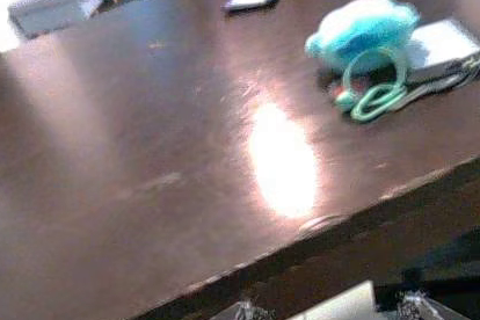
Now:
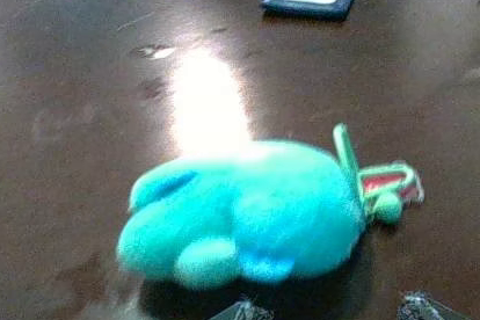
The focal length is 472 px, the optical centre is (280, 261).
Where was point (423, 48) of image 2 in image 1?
hidden
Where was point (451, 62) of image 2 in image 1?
hidden
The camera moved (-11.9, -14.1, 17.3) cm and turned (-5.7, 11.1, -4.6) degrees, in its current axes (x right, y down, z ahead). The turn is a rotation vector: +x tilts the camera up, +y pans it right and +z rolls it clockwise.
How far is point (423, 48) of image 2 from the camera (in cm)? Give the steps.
In image 1: hidden, so can't triangulate
Estimated depth ≈ 34.3 cm
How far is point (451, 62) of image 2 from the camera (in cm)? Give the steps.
In image 1: hidden, so can't triangulate
Estimated depth ≈ 32.7 cm
